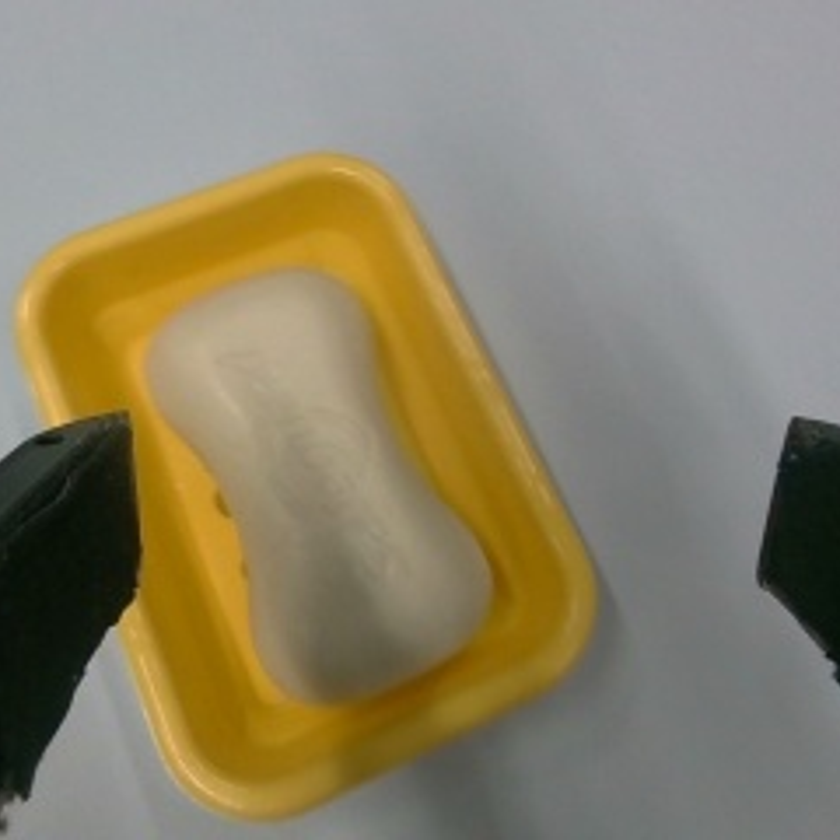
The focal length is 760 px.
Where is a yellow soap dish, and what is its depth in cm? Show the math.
Position in the image: (267, 754)
Edges: (196, 193), (413, 758)
Size in the image = √((413 - 196)² + (758 - 193)²) = 605 px
Real size ≈ 12.8 cm
Distance = focal length · real size / size in the image = 760 · 12.8 / 605 = 16.1 cm
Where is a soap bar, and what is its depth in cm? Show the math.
Position in the image: (365, 568)
Edges: (238, 286), (402, 680)
Size in the image = √((402 - 238)² + (680 - 286)²) = 427 px
Real size ≈ 8.7 cm
Distance = focal length · real size / size in the image = 760 · 8.7 / 427 = 15.5 cm
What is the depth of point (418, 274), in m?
0.17
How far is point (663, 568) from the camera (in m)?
0.19
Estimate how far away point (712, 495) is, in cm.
19.7
